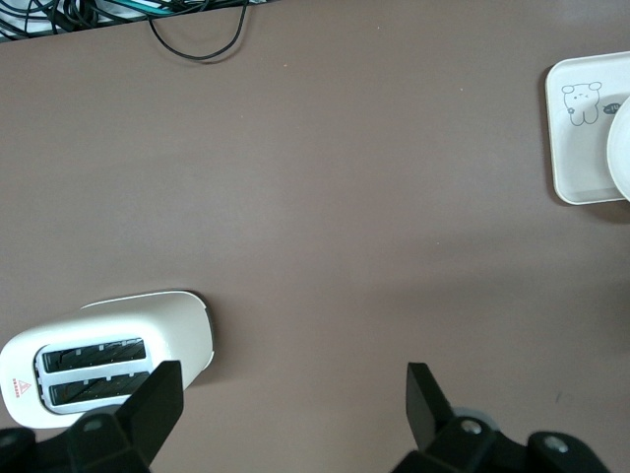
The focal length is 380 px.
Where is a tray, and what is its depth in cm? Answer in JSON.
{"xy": [587, 88], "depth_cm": 57.8}
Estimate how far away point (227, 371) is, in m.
0.620
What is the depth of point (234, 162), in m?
0.604
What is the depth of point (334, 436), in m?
0.620
